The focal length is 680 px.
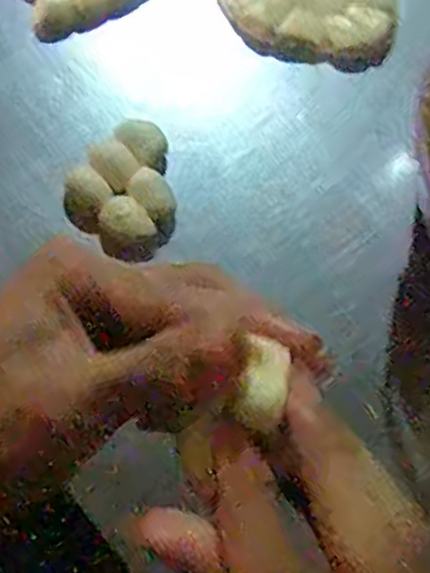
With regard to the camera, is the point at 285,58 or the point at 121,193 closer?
the point at 121,193

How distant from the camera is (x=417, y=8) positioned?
2.183 ft

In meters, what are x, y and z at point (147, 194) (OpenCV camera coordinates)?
(-0.057, -0.079, 0.570)

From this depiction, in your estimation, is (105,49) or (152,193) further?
(105,49)

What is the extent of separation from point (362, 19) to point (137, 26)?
0.213m

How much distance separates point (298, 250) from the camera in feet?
1.876

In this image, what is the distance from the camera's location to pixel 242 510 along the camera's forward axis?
0.642 feet

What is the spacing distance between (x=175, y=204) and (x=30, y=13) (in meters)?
0.242

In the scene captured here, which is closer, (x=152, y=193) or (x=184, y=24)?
(x=152, y=193)

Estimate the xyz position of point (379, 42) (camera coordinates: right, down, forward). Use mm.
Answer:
(154, -231, 632)

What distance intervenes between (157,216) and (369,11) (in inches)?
11.23

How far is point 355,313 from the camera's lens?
0.574 metres

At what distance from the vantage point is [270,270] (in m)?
0.570

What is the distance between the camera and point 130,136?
1.866 ft

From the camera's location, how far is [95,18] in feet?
2.068

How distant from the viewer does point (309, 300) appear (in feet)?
1.882

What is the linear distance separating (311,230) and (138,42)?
247mm

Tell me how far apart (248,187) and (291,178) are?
3.8cm

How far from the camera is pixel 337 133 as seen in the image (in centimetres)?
59.6

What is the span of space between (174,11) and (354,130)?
0.211 meters

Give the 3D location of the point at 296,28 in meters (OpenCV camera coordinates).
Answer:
(0.077, -0.243, 0.626)
